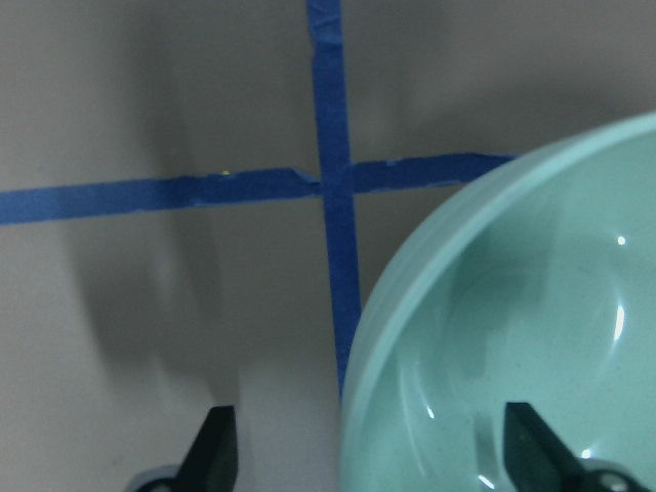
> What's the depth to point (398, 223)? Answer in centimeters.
15.7
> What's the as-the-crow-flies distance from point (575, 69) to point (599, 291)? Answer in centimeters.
7.4
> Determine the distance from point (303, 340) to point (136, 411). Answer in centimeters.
6.1
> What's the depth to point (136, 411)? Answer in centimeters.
16.0
